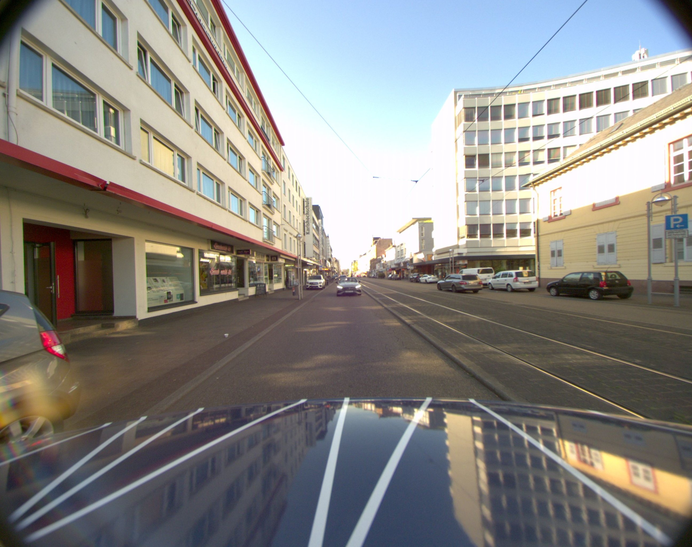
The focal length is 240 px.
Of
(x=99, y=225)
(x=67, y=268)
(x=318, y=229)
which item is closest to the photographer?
(x=99, y=225)

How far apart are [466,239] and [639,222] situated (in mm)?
19767

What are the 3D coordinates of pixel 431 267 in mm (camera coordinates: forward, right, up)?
(53572, 18609, 1950)

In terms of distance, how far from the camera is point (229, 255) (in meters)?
13.9

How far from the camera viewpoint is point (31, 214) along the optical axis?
512 cm

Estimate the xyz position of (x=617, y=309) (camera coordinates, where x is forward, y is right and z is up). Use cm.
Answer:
(1001, 1112, -138)

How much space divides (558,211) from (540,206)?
1.69 metres

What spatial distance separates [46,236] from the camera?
22.8ft

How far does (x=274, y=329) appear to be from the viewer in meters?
7.77

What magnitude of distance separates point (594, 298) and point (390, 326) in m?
11.8

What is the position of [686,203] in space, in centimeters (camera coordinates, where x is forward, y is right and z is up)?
(1163, 1625, 345)

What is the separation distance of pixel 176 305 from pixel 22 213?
572 cm

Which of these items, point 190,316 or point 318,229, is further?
point 318,229

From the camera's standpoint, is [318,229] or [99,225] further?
[318,229]

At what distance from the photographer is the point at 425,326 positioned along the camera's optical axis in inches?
280

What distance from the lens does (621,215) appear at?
567 inches

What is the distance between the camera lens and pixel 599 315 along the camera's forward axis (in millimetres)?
8871

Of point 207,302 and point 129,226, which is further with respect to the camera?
point 207,302

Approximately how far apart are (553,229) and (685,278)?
826 cm

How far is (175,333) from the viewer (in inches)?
288

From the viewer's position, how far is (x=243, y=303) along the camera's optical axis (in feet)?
48.5

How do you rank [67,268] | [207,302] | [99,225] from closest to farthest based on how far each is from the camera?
[99,225] < [67,268] < [207,302]

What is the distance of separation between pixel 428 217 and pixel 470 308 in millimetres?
51842
